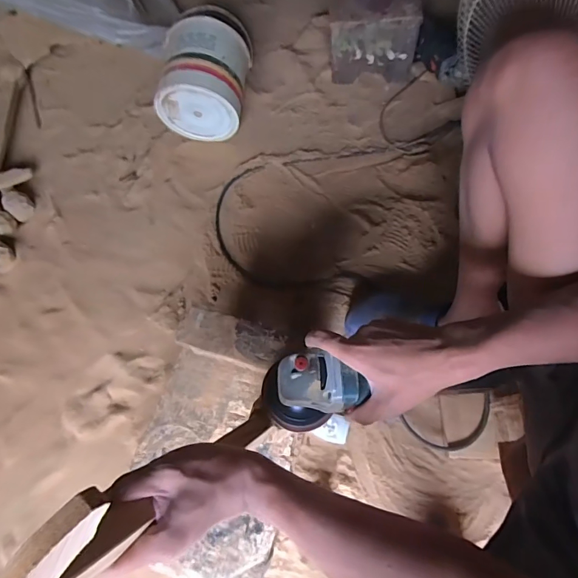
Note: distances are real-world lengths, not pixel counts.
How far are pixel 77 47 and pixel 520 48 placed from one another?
109.2 cm

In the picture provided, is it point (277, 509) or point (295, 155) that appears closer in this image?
point (277, 509)

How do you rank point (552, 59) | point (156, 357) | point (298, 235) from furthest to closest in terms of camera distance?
point (298, 235), point (156, 357), point (552, 59)

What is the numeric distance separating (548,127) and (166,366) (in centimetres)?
68.8

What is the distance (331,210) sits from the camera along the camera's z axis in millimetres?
875

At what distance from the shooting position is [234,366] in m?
0.59

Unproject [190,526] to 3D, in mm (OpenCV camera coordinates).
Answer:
(-75, 182, 321)

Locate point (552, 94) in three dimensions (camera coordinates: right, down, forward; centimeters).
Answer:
(22.5, -16.7, 32.9)

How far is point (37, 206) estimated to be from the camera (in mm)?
901

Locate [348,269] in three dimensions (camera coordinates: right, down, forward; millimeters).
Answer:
(120, -39, 801)

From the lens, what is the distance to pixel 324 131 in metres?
0.93

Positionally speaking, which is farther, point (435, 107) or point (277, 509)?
point (435, 107)

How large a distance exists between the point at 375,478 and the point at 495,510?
0.19m

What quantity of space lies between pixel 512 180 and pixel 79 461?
0.77 m

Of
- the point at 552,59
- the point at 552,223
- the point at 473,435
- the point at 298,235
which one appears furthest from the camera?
the point at 298,235

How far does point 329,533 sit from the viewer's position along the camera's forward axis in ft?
1.04

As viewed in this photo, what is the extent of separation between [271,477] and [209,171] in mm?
730

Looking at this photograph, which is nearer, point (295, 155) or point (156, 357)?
point (156, 357)

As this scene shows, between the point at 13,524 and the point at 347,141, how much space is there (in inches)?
37.70

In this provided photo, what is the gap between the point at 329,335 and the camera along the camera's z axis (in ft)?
1.38

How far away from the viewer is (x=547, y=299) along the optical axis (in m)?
0.37

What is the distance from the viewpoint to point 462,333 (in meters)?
0.38

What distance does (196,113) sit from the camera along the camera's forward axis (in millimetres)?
867
